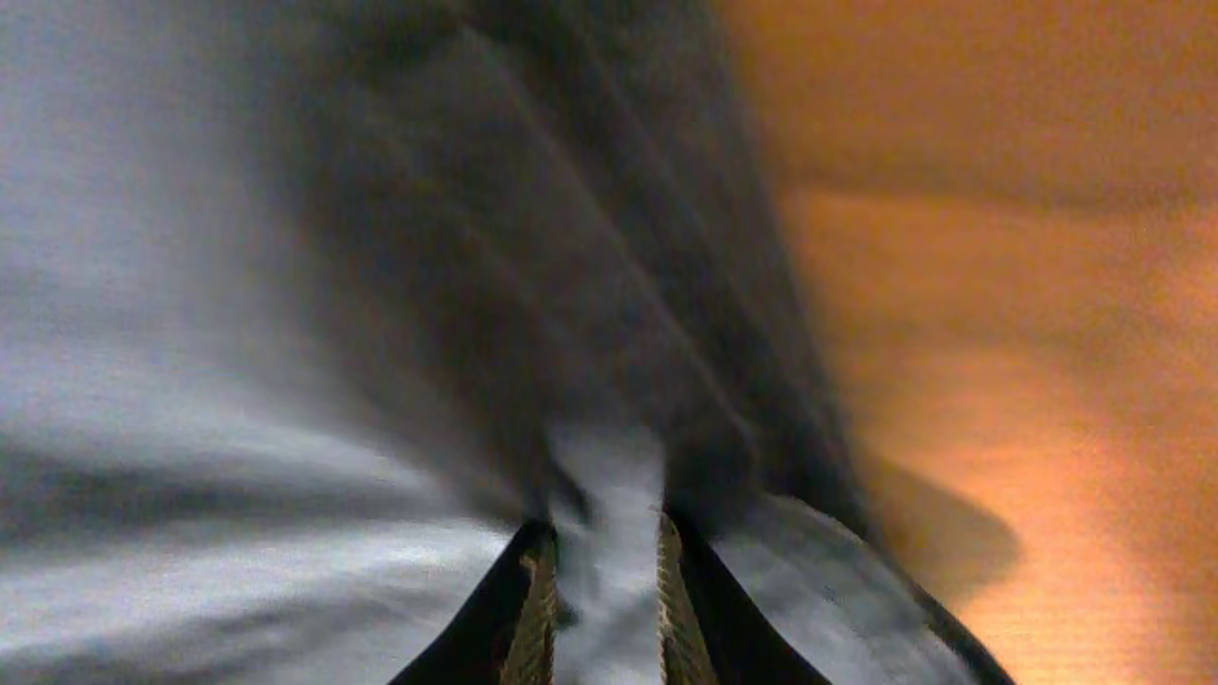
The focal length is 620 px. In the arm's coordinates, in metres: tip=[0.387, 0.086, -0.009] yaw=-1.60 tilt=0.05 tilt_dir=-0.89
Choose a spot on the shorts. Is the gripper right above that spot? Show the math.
Shorts: at (381, 343)
Spot straight below the gripper: (601, 545)
Error right in the picture ≈ -0.030 m
Error up in the picture ≈ 0.036 m
Picture right, in the arm's axes = (cos(yaw), sin(yaw)) = (cos(-1.60), sin(-1.60)) = (-0.029, -1.000)
Picture up, in the arm's axes = (-sin(yaw), cos(yaw)) = (1.000, -0.029)
Move = error right × picture right + error up × picture up = -0.030 × (-0.029, -1.000) + 0.036 × (1.000, -0.029) = (0.037, 0.029) m
Goal = tip + move = (0.387, 0.086) + (0.037, 0.029) = (0.424, 0.115) m
Distance to move = √(0.037² + 0.029²) = 0.047 m
Lined up (within 0.02 m)? 0.047 ≥ 0.02, so no
